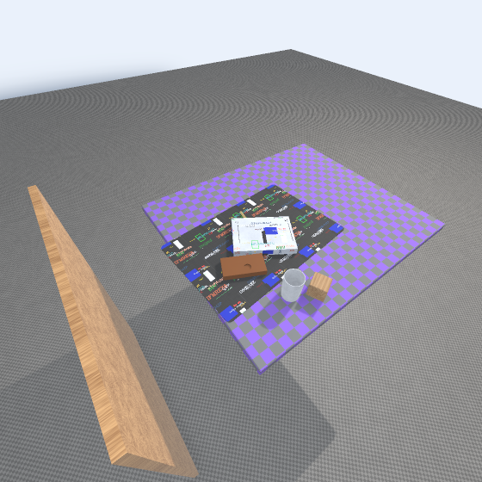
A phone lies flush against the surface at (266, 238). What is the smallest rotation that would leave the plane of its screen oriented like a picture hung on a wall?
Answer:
90 deg
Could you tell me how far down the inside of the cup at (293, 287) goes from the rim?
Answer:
7.1 centimetres
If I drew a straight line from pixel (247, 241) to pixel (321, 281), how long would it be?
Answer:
25.2 centimetres
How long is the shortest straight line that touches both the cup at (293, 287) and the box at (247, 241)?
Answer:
11.3 centimetres
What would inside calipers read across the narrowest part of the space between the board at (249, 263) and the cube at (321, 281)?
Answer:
12.1 centimetres
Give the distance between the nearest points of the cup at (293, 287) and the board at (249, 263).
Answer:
6.1 centimetres
